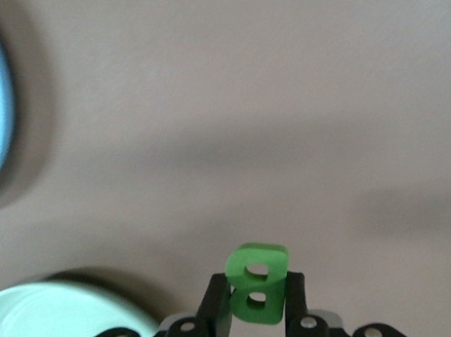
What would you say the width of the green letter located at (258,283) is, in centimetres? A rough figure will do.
approximately 2 centimetres

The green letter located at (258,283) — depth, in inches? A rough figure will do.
approximately 6 inches

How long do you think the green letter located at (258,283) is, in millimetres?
approximately 32 millimetres

